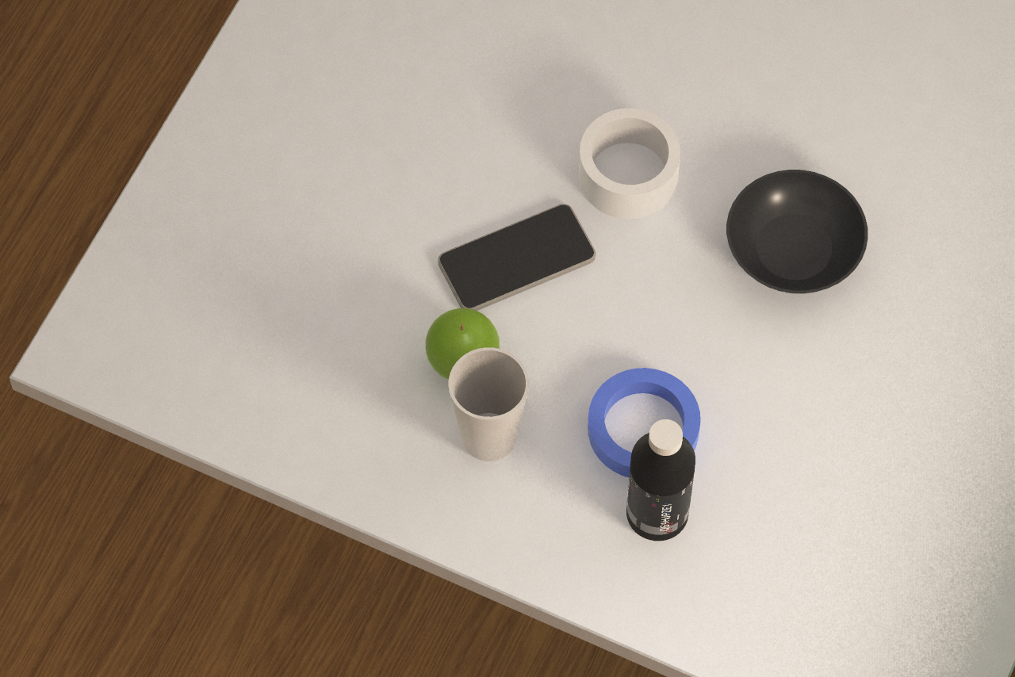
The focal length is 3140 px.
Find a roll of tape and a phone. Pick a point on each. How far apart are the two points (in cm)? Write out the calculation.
Roll of tape: pixel (632, 132), depth ≈ 312.5 cm
Phone: pixel (516, 258), depth ≈ 307.3 cm
Offset in the image plane ≈ 17.1 cm
Depth offset = 312.5 - 307.3 = 5.2 cm
Straight-line distance = √(offset in the image plane² + depth offset²) = √(17.1² + 5.2²) = 17.9 cm
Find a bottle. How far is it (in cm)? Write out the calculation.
Location: (660, 482)
Edge pixels: (629, 476), (692, 483)
Span in pixels = √((692 - 629)² + (483 - 476)²) = 63 px
Physical span ≈ 5.8 cm
Depth = focal length × physical span / span in pixels = 3140 × 5.8 / 63 = 289.1 cm
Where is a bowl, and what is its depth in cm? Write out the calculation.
Location: (797, 231)
Edge pixels: (726, 231), (867, 231)
Span in pixels = 867 - 726 = 141 px
Physical span ≈ 13.7 cm
Depth = focal length × physical span / span in pixels = 3140 × 13.7 / 141 = 305.1 cm
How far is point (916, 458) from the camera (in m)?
2.985
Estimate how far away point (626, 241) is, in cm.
309.2
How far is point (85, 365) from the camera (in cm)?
302.9
